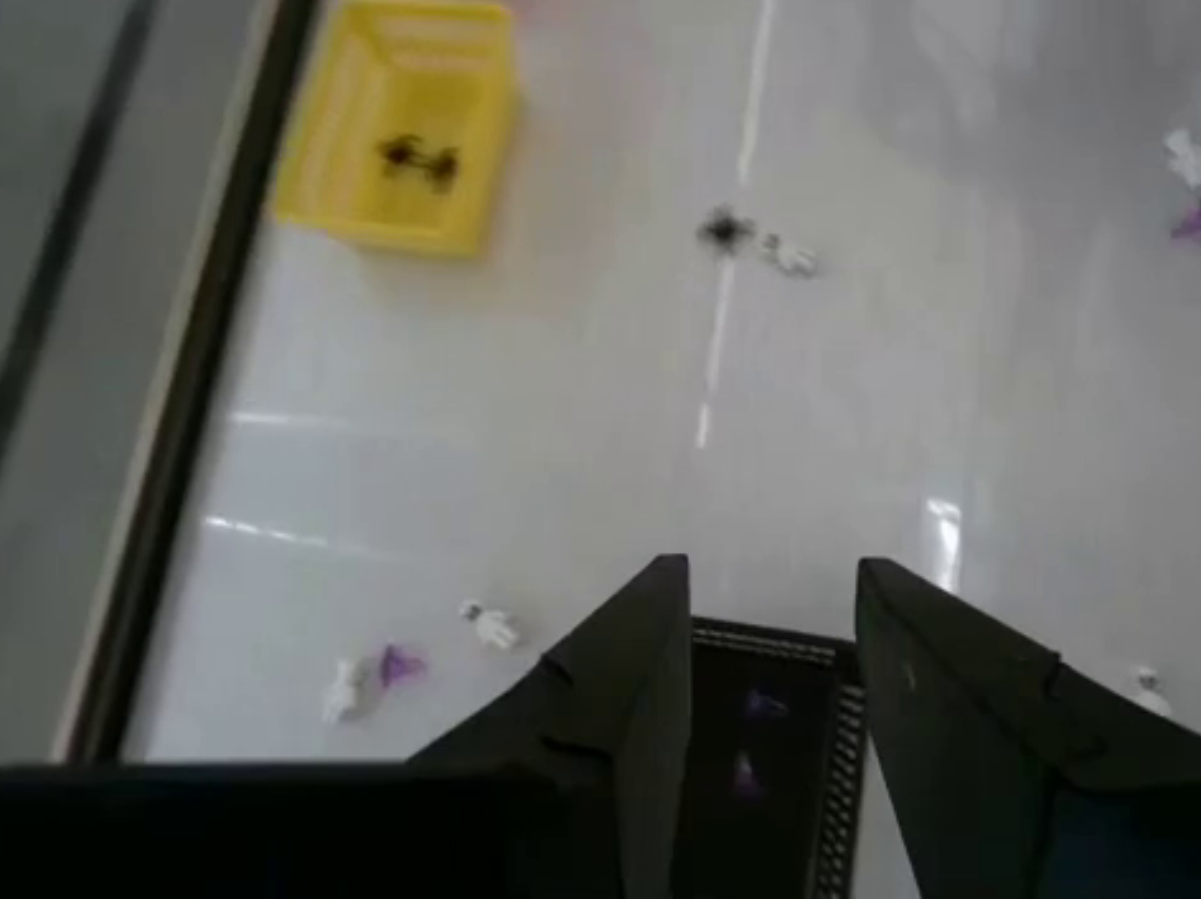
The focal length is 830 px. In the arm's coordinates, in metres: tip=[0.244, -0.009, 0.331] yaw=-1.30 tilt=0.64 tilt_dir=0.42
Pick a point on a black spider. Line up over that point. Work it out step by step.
Black spider: pixel (724, 234)
Where the gripper would land: (791, 665)
Gap right in the picture ≈ -0.033 m
Gap up in the picture ≈ 0.248 m
Picture right, in the arm's axes = (cos(yaw), sin(yaw)) = (cos(-1.30), sin(-1.30)) = (0.267, -0.964)
Picture up, in the arm's axes = (-sin(yaw), cos(yaw)) = (0.964, 0.267)
Move = gap right × picture right + gap up × picture up = -0.033 × (0.267, -0.964) + 0.248 × (0.964, 0.267) = (0.230, 0.098) m
Goal = tip + move = (0.244, -0.009) + (0.230, 0.098) = (0.474, 0.089) m
Length of the move = √(0.230² + 0.098²) = 0.250 m
Lined up before moving (within 0.02 m)? 0.250 ≥ 0.02, so no
